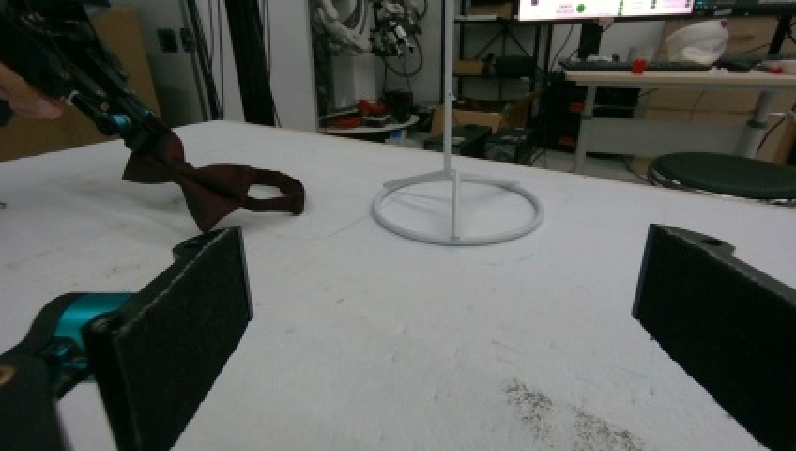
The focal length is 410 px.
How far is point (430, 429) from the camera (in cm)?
15.1
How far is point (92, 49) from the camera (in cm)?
32.4
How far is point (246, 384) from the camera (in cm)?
17.3
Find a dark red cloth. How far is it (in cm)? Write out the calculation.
Pixel: (216, 183)
Edge pixels: (198, 224), (224, 164)
Span in pixels = √((224 − 198)² + (224 − 164)²) = 65 px
True span ≈ 4.9 cm
Distance = focal length × true span / span in pixels = 410 × 4.9 / 65 = 30.9 cm
